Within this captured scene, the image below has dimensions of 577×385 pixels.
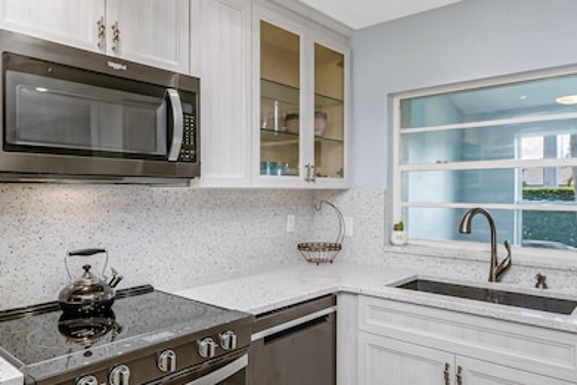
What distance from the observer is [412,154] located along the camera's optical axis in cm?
303

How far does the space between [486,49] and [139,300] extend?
220 cm

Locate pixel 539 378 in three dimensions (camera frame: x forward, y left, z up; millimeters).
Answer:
(1807, -967, -721)

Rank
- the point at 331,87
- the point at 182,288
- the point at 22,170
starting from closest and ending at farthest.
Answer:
1. the point at 22,170
2. the point at 182,288
3. the point at 331,87

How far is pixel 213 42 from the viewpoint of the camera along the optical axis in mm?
2176

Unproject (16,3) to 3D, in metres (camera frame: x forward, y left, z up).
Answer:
(1.52, 0.88, 0.61)

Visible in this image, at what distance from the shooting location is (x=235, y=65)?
7.49 ft

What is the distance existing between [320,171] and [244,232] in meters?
0.60

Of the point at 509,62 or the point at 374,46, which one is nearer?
the point at 509,62

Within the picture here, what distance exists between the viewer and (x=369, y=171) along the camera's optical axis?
307 centimetres

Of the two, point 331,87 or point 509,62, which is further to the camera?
point 331,87

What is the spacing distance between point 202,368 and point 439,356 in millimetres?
1080

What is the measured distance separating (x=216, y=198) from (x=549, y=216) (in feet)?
5.86

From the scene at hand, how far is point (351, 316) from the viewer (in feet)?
7.70

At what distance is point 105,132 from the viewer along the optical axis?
1.67 m

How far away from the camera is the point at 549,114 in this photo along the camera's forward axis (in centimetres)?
252

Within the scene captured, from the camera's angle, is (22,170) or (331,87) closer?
(22,170)

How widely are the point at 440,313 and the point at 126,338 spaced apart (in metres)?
1.34

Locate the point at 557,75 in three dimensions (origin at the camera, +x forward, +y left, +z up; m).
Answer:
(2.47, -1.38, 0.59)

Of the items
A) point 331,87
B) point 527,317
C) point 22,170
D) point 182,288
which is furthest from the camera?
point 331,87

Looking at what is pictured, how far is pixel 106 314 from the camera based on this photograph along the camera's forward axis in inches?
68.5

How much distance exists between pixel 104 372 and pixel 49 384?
0.51ft

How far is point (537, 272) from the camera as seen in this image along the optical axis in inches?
94.4
